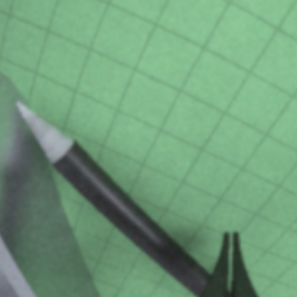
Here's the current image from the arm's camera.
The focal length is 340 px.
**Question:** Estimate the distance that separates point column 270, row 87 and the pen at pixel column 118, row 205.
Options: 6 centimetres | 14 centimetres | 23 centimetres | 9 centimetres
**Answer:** 6 centimetres

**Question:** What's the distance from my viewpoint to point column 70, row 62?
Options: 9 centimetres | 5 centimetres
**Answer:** 9 centimetres

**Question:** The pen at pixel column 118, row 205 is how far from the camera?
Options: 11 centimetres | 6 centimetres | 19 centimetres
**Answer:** 11 centimetres

